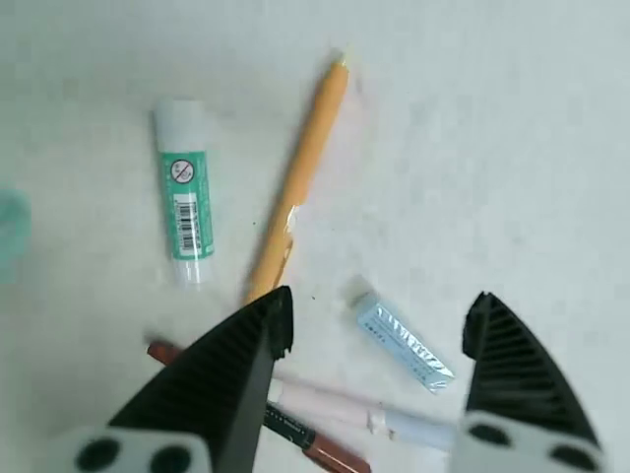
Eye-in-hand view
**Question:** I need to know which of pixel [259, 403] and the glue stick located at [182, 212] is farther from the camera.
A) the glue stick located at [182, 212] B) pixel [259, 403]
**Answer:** A

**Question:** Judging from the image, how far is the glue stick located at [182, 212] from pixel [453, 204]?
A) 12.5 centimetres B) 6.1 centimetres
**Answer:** A

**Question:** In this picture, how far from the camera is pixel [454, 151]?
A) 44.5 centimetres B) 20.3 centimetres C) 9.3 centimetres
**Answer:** B

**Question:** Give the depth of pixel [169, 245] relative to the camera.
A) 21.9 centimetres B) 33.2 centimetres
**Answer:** A

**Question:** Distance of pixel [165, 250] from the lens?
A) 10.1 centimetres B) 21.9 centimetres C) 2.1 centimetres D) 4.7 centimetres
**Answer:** B

